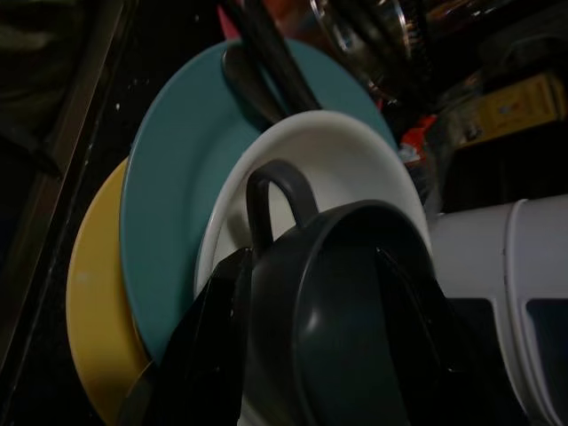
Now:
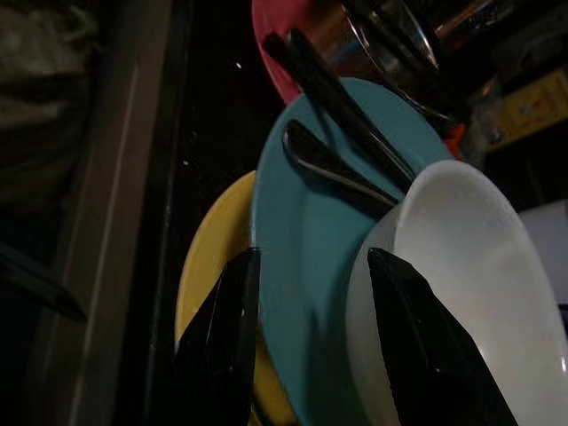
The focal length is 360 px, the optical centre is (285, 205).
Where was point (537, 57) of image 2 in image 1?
[523, 57]
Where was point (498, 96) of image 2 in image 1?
[478, 92]
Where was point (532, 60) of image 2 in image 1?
[517, 60]
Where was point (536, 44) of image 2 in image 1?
[523, 44]
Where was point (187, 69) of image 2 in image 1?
[136, 15]
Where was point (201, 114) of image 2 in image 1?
[143, 62]
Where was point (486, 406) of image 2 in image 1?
on the gripper
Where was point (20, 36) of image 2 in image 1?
out of view
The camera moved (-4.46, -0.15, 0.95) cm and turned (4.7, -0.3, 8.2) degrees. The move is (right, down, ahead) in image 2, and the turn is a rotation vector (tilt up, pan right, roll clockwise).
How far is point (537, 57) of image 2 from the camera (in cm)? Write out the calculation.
In image 1: (523, 57)
Lens distortion: small
Corrected for the turn = (523, 57) rotated by (-4.7, 0.3, -8.2) degrees = (497, 59)
Disparity in x = 497 - 537 = -40 px
Pixels from centre = 497 - 285 = 212 px
Depth = (focal length * move right - pixels from centre * move ahead) / disparity = (360 * (-4.46) - 212 * 0.95) / (-40) = (-1605.6 - 201.4) / (-40) = -1807 / (-40) = 45.2 cm
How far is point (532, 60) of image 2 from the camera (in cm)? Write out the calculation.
In image 1: (517, 60)
Lens distortion: small
Corrected for the turn = (517, 60) rotated by (-4.7, 0.3, -8.2) degrees = (492, 62)
Disparity in x = 492 - 532 = -40 px
Pixels from centre = 492 - 285 = 207 px
Depth = (focal length * move right - pixels from centre * move ahead) / disparity = (360 * (-4.46) - 207 * 0.95) / (-40) = (-1605.6 - 196.65) / (-40) = -1802.25 / (-40) = 45.1 cm
